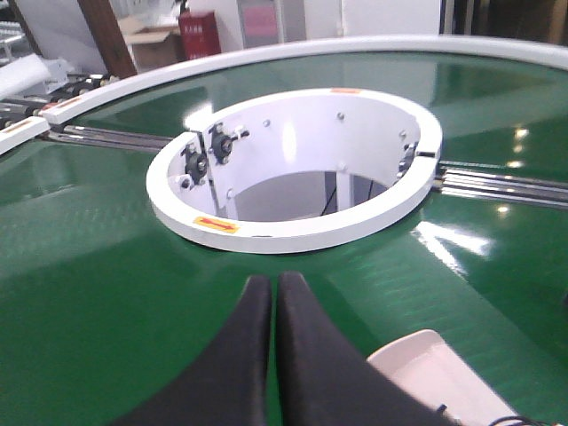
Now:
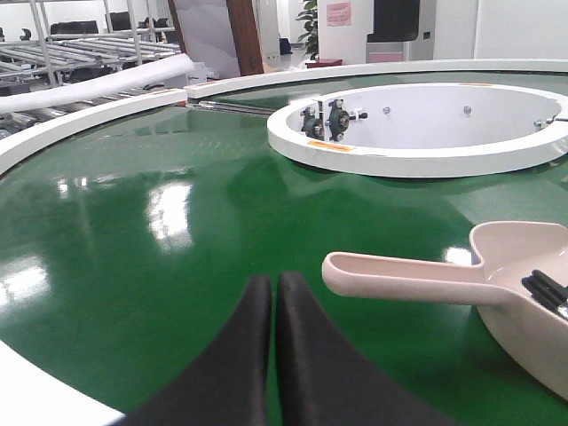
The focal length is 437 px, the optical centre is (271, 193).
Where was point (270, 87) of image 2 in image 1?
[142, 92]
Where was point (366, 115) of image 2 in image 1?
[247, 133]
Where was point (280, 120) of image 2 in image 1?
[161, 172]
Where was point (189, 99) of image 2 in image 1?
[51, 127]
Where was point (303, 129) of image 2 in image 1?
[186, 168]
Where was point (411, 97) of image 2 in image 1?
[288, 107]
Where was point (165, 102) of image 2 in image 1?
[23, 139]
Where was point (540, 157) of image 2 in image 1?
[407, 208]
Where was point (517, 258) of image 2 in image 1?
[395, 372]
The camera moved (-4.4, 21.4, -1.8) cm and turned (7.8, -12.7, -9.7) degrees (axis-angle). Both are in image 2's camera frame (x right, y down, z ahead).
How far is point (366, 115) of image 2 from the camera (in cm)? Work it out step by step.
In image 1: (247, 133)
Lens distortion: small
With the camera's turn undone = (247, 133) rotated by (-7.8, 12.7, 9.7) degrees = (350, 197)
Disparity in y = 197 - 115 = 82 px
Pixels from centre = 197 - 193 = 4 px
Depth = (focal length * move down - pixels from centre * move ahead) / disparity = (437 * 21.4 - 4 * (-1.8)) / 82 = (9351.8 - (-7.2)) / 82 = 9359 / 82 = 114.1 cm
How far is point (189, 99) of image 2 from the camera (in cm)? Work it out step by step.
In image 1: (51, 127)
Lens distortion: small
With the camera's turn undone = (51, 127) rotated by (-7.8, 12.7, 9.7) degrees = (172, 165)
Disparity in y = 165 - 99 = 66 px
Pixels from centre = 165 - 193 = -28 px
Depth = (focal length * move down - pixels from centre * move ahead) / disparity = (437 * 21.4 - (-28) * (-1.8)) / 66 = (9351.8 - 50.4) / 66 = 9301.4 / 66 = 140.9 cm
